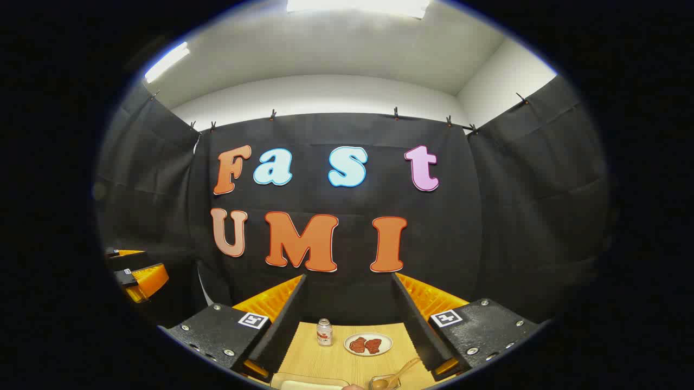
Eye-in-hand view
Q: Let me check the distance from the point at <325, 194> to the point at <263, 245>. Use m.
A: 0.413m.
Q: What distance separates the point at <362, 301> from the camera? Use m.
A: 0.678m.
Q: Is it more than 0.4m from the camera to the point at <263, 245>? Write 1 for yes and 0 for no.
A: 1
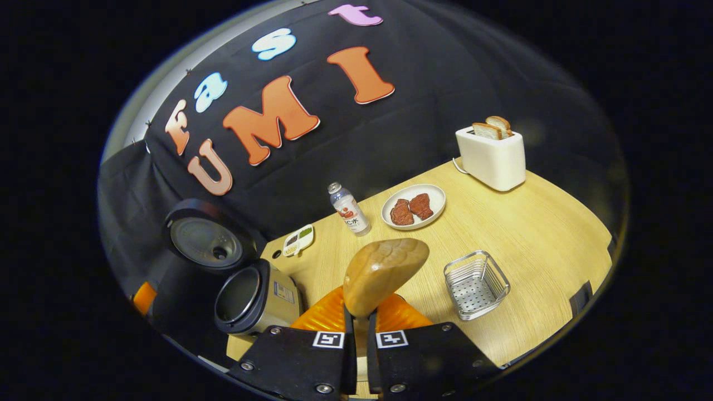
Q: Let me check the distance from the point at <484, 192> to the point at <318, 255>. Use m.
A: 0.549m.
Q: What distance separates the point at <359, 313> from the camera? Use m.
A: 0.089m.
Q: Is it more than 0.8m from the camera to the point at <421, 227>? Write 1 for yes and 0 for no.
A: 0
